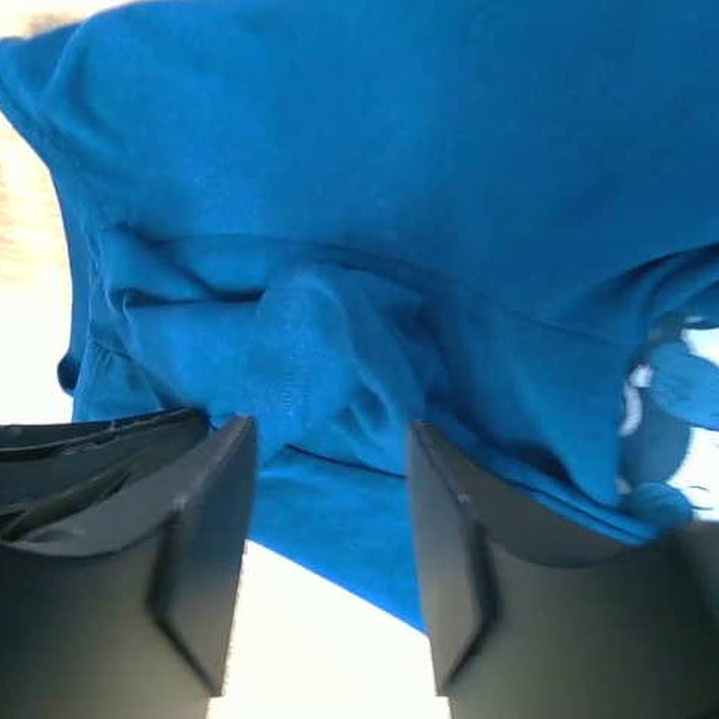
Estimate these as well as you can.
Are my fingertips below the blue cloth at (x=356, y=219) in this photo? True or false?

True.

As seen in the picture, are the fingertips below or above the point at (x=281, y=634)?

Above.

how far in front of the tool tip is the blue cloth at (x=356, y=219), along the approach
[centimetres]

6.6

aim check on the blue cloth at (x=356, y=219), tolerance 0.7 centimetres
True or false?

False.

